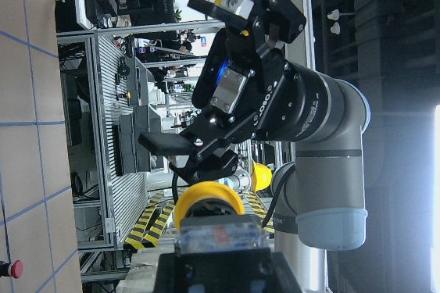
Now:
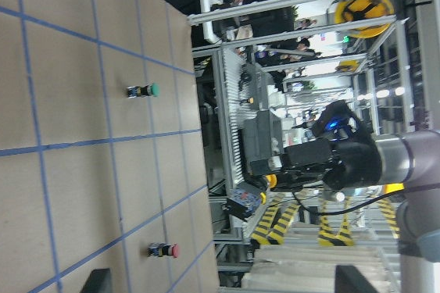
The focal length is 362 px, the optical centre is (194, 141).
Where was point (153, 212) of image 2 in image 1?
out of view
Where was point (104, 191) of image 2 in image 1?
out of view
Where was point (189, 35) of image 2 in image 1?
[52, 11]
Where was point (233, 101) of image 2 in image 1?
[108, 94]
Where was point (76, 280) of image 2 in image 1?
out of view
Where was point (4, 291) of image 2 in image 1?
out of view
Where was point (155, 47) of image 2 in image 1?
[2, 14]
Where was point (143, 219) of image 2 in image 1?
out of view
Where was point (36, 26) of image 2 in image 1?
out of view
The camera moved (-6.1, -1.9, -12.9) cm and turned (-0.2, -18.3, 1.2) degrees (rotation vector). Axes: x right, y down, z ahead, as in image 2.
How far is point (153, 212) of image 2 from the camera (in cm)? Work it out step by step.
Same point in image 1: out of view, so can't triangulate
Depth ~ 106.5 cm
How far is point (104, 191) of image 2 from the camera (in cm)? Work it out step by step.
Same point in image 1: out of view, so can't triangulate
Depth ~ 83.8 cm
